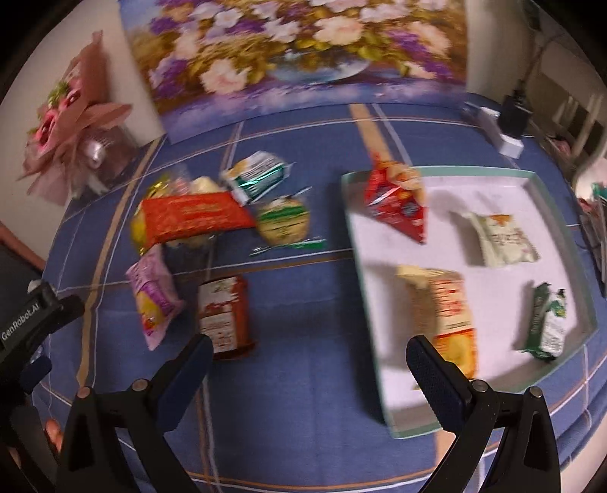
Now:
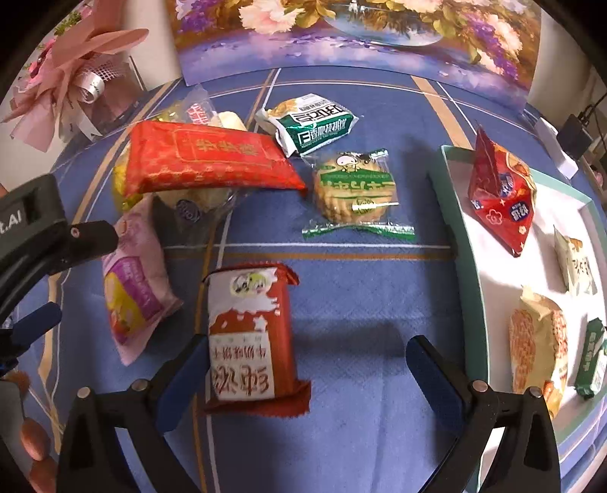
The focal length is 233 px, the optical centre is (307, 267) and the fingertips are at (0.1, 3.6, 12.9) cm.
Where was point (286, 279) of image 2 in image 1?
[241, 282]
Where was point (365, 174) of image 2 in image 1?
[288, 210]
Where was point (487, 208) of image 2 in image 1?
[385, 212]
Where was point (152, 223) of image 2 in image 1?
[163, 260]
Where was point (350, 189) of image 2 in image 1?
[277, 223]
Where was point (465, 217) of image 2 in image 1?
[365, 224]
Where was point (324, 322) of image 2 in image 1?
[268, 307]
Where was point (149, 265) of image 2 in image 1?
[164, 285]
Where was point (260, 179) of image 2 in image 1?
[222, 226]
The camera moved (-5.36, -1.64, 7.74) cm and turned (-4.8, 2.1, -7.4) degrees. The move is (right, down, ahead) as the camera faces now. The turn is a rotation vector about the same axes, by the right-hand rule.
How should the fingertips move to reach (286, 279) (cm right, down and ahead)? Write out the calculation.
In image 1: (241, 282)
Lens distortion: small
Without the rotation = (241, 282) rotated by (4.8, -2.1, 7.4) degrees = (232, 253)
Shift in x = 232 − 286 = -54 px
Pixels from centre = 232 − 307 = -75 px
Depth = (focal length × move right − pixels from centre × move ahead) ÷ shift = (233 × (-5.36) − (-75) × 7.74) ÷ (-54) = (-1248.88 − (-580.5)) ÷ (-54) = -668.38 ÷ (-54) = 12.4 cm
Right of the camera = (x − centre x) × depth ÷ focal length = (286 − 307) × 12.4 ÷ 233 = -1.1 cm
Down from the camera = (y − centre y) × depth ÷ focal length = (279 − 267) × 12.4 ÷ 233 = 0.6 cm
Offset = (right, down, depth) − fingertips = (-1.1, 0.6, 12.4) − (0.1, 3.6, 12.9) = (-1.2, -3.0, -0.5) cm
If I closed now, would that point be between the fingertips? no
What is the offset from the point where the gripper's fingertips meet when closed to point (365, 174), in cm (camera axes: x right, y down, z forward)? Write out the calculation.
In image 1: (288, 210)
Lens distortion: small
Without the rotation = (288, 210) rotated by (4.8, -2.1, 7.4) degrees = (288, 186)
Shift in x = 288 − 365 = -77 px
Pixels from centre = 288 − 307 = -19 px
Depth = (focal length × move right − pixels from centre × move ahead) ÷ shift = (233 × (-5.36) − (-19) × 7.74) ÷ (-77) = (-1248.88 − (-147.06)) ÷ (-77) = -1101.82 ÷ (-77) = 14.3 cm
Right of the camera ≈ 3.9 cm
Down from the camera ≈ -6.2 cm
Offset = (right, down, depth) − fingertips = (3.9, -6.2, 14.3) − (0.1, 3.6, 12.9) = (3.8, -9.8, 1.4) cm
If I closed now, would that point be between the fingertips? no
